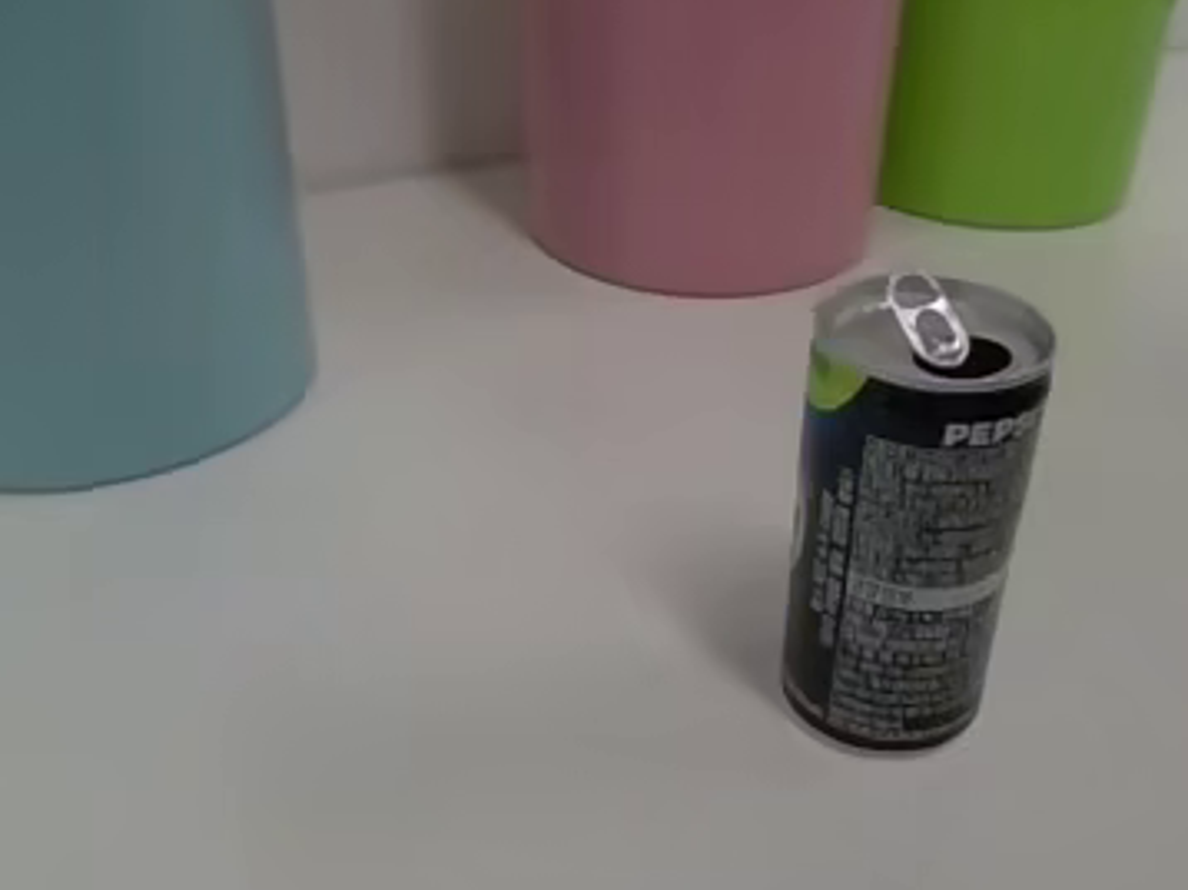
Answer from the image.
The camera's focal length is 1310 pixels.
[request] What's the real length of the can, longest dimension? (Unit: inches) Format: JSON
[reply] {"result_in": 4.4}
[request] width of the can? (Unit: inches) Format: JSON
[reply] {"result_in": 2.0}
